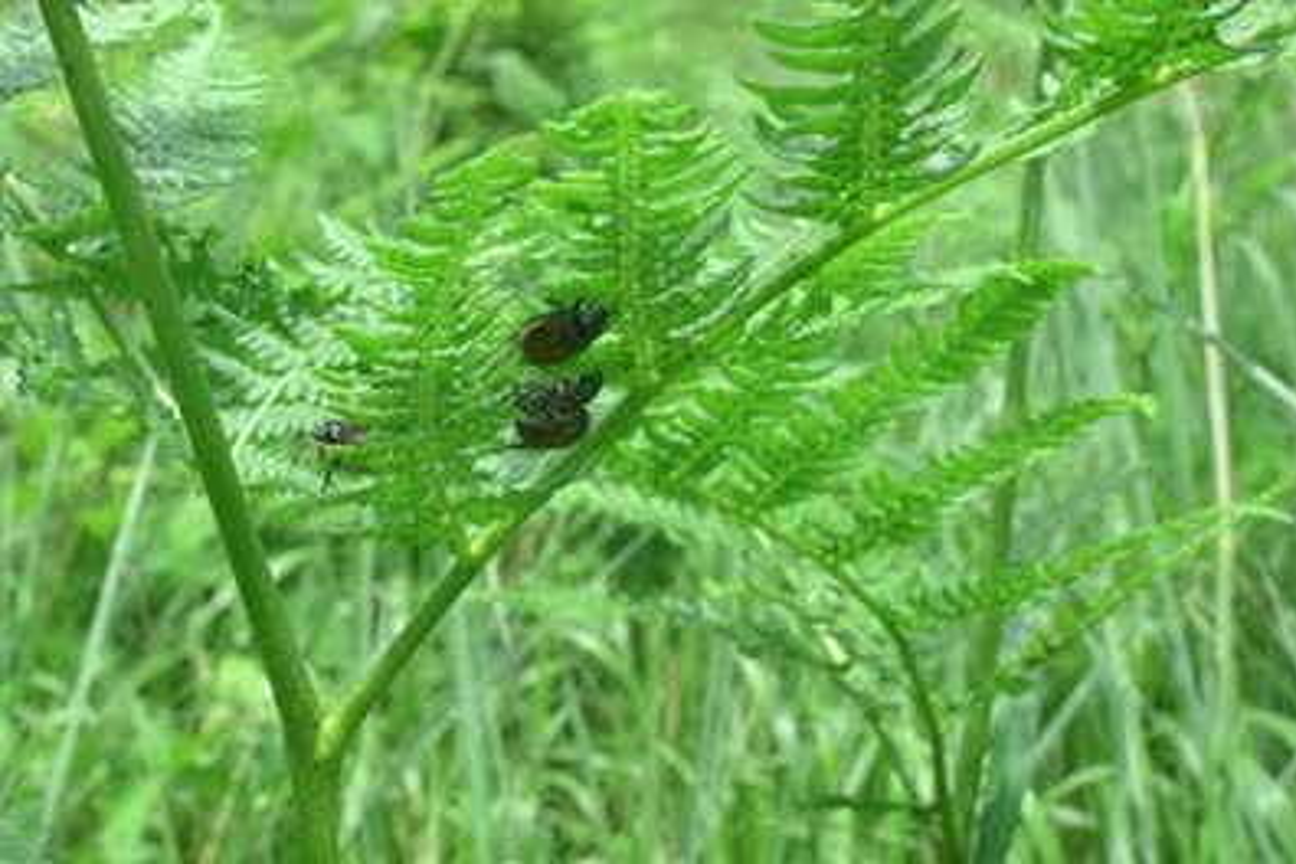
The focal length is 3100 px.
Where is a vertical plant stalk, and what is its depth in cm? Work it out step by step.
Location: (1212, 404)
Edges: (1192, 83), (1225, 731)
Span in the image = √((1225 − 1192)² + (731 − 83)²) = 649 px
Physical span ≈ 11.2 cm
Distance from the camera = focal length × physical span ÷ span in the image = 3100 × 11.2 ÷ 649 = 53.5 cm
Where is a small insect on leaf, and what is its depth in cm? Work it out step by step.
Location: (564, 332)
Edges: (522, 355), (610, 312)
Span in the image = √((610 − 522)² + (355 − 312)²) = 98 px
Physical span ≈ 1.0 cm
Distance from the camera = focal length × physical span ÷ span in the image = 3100 × 1.0 ÷ 98 = 31.6 cm
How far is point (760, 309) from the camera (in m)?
0.33
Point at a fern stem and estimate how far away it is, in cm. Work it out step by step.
Location: (414, 636)
Edges: (319, 754), (538, 499)
Span in the image = √((538 − 319)² + (754 − 499)²) = 336 px
Physical span ≈ 3.6 cm
Distance from the camera = focal length × physical span ÷ span in the image = 3100 × 3.6 ÷ 336 = 33.2 cm
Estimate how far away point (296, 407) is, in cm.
35.7
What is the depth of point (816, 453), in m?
0.38
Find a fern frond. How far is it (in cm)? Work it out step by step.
Location: (436, 351)
Edges: (414, 538), (463, 165)
Span in the image = √((463 − 414)² + (538 − 165)²) = 376 px
Physical span ≈ 4.0 cm
Distance from the camera = focal length × physical span ÷ span in the image = 3100 × 4.0 ÷ 376 = 33.0 cm
